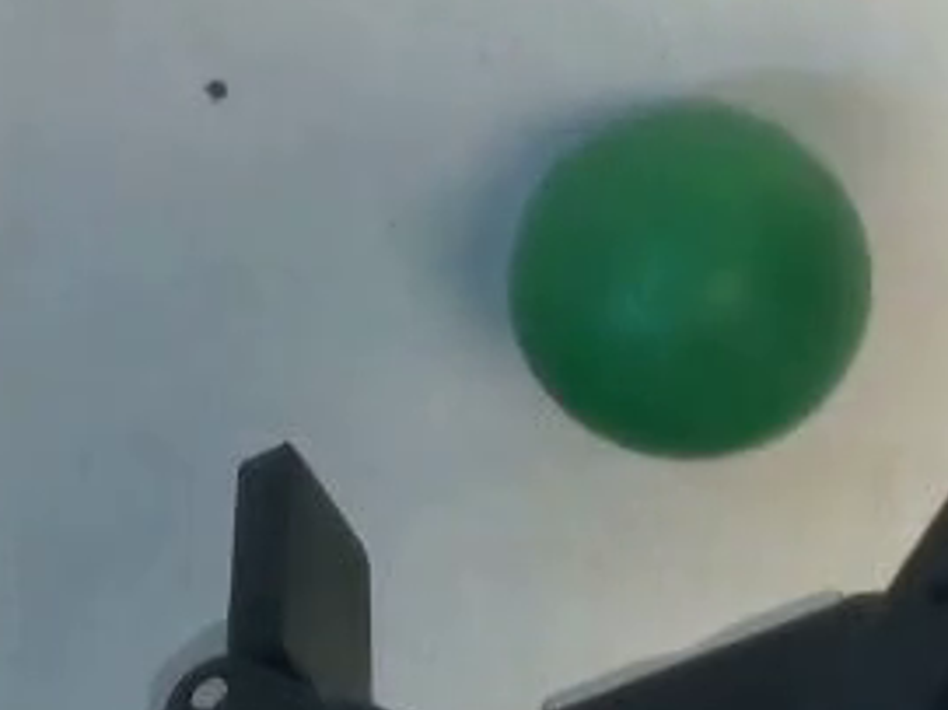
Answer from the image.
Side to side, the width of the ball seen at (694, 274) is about 0.043 m.
